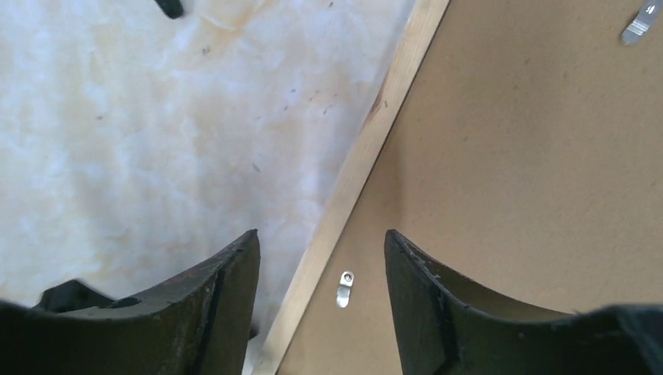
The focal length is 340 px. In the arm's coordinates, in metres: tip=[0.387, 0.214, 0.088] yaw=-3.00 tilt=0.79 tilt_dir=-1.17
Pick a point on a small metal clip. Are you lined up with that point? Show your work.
Small metal clip: at (349, 276)
Going straight down, the gripper lands at: (351, 210)
Offset right in the image ≈ -0.001 m
Offset up in the image ≈ -0.045 m
Image right, in the arm's axes = (cos(yaw), sin(yaw)) = (cos(-3.00), sin(-3.00)) = (-0.990, -0.141)
Image up, in the arm's axes = (-sin(yaw), cos(yaw)) = (0.141, -0.990)
Move = offset right × image right + offset up × image up = -0.001 × (-0.990, -0.141) + (-0.045) × (0.141, -0.990) = (-0.005, 0.045) m
Target = tip + move = (0.387, 0.214) + (-0.005, 0.045) = (0.382, 0.259) m
Length of the move = √((-0.005)² + 0.045²) = 0.045 m
Lined up (within 0.02 m)? 0.045 ≥ 0.02, so no
